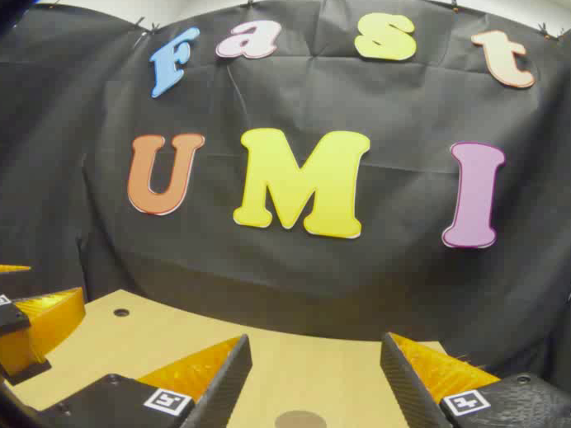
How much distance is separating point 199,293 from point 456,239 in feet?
2.547

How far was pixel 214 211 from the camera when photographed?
781mm

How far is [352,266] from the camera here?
2.177ft

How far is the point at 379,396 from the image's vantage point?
0.410m

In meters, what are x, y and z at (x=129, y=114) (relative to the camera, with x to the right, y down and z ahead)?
(-0.664, -0.468, 0.891)

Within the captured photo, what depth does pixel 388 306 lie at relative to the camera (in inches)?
25.49

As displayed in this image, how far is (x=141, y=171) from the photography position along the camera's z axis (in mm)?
864

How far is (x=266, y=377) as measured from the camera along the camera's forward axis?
495 millimetres

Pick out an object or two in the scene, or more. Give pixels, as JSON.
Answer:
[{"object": "coaster", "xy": [300, 425]}]

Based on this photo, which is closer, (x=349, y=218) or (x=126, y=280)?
(x=349, y=218)

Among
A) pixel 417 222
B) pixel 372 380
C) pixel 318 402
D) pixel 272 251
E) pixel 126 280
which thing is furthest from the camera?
pixel 126 280

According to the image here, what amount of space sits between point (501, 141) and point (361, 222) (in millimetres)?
488

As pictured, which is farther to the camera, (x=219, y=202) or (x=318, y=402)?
(x=219, y=202)

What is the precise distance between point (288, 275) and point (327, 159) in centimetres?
37.3

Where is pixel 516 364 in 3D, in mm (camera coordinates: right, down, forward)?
(778, 602, 493)

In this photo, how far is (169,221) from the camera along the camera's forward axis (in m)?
0.815

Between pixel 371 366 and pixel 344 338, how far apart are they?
164 mm

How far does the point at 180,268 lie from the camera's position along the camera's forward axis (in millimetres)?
794
